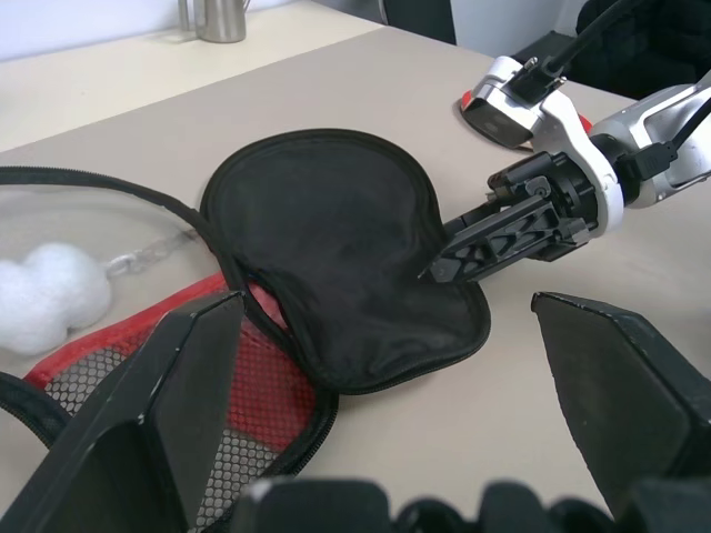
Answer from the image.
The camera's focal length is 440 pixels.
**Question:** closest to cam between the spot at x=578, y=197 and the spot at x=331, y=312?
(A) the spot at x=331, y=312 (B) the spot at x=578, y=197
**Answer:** (B)

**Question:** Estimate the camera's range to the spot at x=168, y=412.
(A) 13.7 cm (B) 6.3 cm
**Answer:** (B)

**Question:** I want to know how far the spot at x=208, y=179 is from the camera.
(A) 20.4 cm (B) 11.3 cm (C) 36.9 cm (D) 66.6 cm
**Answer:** (C)

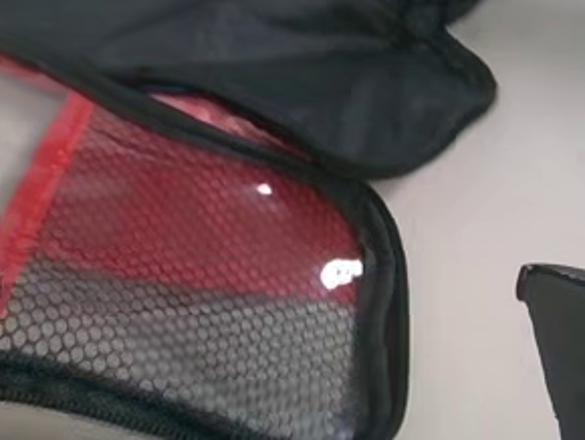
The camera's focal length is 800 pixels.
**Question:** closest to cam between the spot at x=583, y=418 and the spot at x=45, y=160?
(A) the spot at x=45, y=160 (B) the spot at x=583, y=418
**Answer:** (B)

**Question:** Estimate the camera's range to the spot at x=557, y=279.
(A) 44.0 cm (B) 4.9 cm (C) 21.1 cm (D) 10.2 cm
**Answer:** (D)

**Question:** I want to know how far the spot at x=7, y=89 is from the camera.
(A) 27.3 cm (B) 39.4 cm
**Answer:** (A)

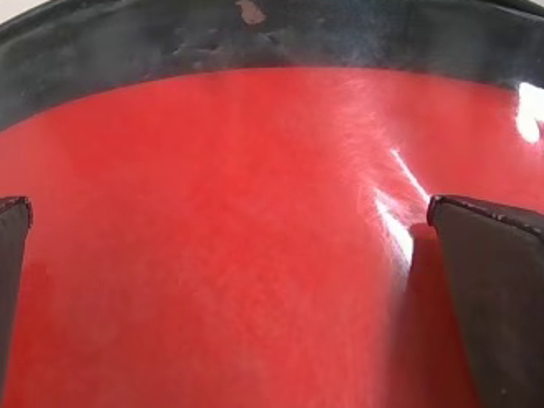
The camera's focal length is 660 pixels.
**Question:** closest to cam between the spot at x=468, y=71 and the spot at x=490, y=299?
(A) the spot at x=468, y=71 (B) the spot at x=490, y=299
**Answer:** (B)

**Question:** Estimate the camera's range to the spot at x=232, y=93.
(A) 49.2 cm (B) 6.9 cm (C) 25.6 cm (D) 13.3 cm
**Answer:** (D)

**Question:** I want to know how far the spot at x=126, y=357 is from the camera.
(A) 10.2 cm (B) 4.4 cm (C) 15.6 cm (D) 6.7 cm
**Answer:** (A)

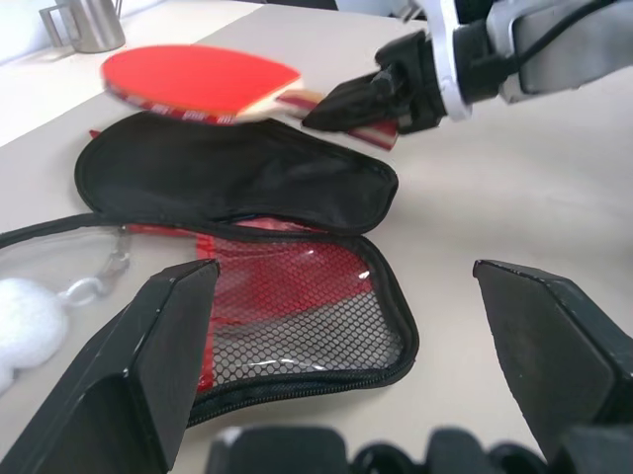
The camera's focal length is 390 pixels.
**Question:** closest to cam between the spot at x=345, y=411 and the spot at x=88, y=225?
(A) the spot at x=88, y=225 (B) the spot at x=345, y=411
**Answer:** (B)

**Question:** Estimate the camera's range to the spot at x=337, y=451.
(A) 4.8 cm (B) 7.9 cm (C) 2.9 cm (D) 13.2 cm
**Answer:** (A)

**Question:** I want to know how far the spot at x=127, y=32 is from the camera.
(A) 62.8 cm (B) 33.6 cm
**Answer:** (A)

